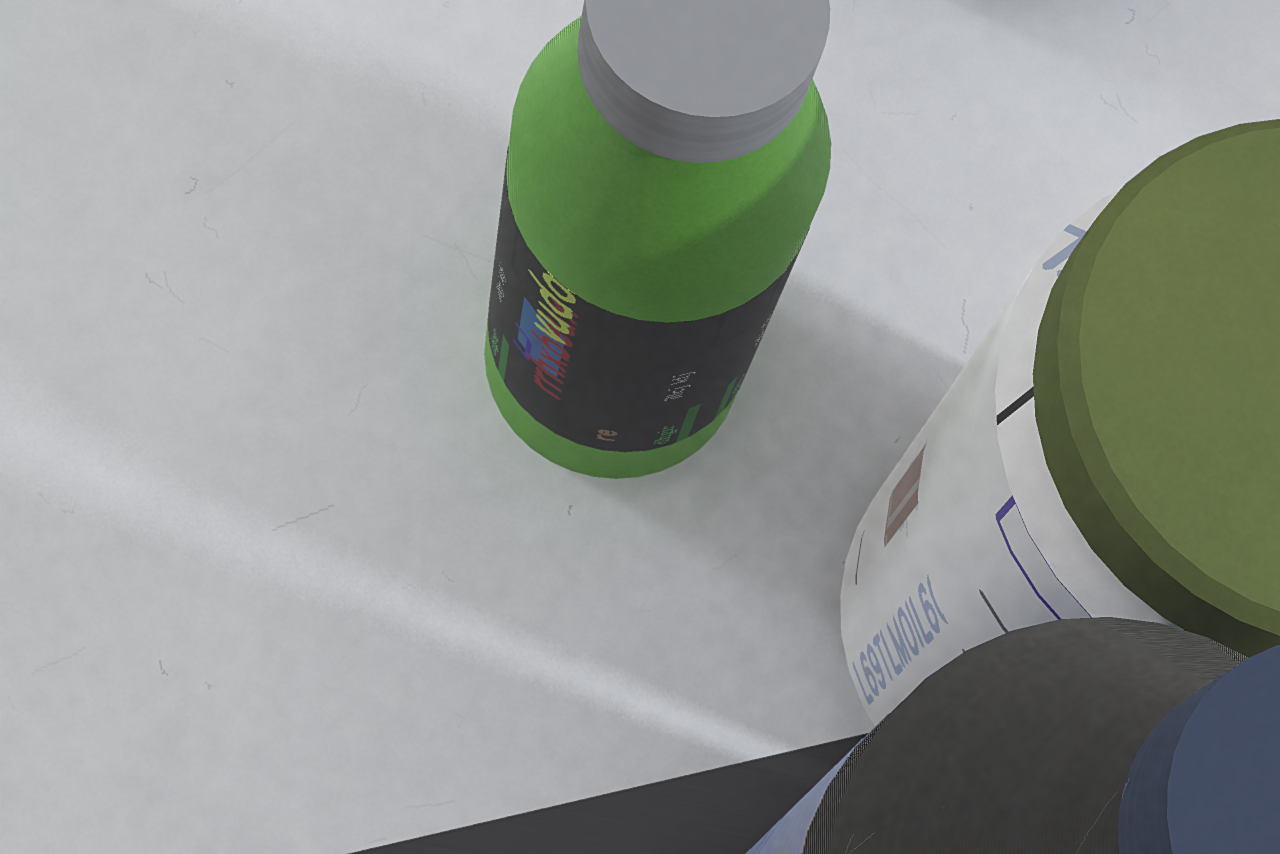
### How far is point column 567, row 422 from where the picture was taken?
375 mm.

### The bottle seen at column 651, row 222 is how far from the camera?
306 mm.

### Estimate how far from the lens point column 723, row 87 is.
283 mm.

### how far away is point column 1074, row 346 from the camera in this shot
272 mm.

### Looking at this photo, what's the depth of point column 1266, row 615?
264 mm.

### need distance point column 1074, row 346 to the bottle seen at column 651, row 222
62 mm.

### distance from point column 599, row 44 to point column 269, row 786?
148 mm.

### Depth to point column 599, row 44, please.
283 mm.

